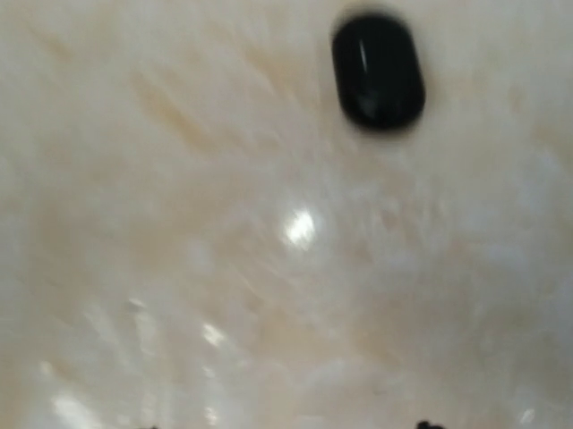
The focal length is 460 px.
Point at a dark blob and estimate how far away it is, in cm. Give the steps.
Location: (377, 67)
Endpoints: (336, 78), (418, 65)
Span in pixels = sqrt((418 - 336)**2 + (78 - 65)**2) = 83 px
Physical span ~ 3.8 cm
Depth = focal length * physical span / span in pixels = 460 * 3.8 / 83 = 21.1 cm
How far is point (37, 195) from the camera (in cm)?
21.7
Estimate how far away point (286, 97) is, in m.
0.22
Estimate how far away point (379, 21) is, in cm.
20.1
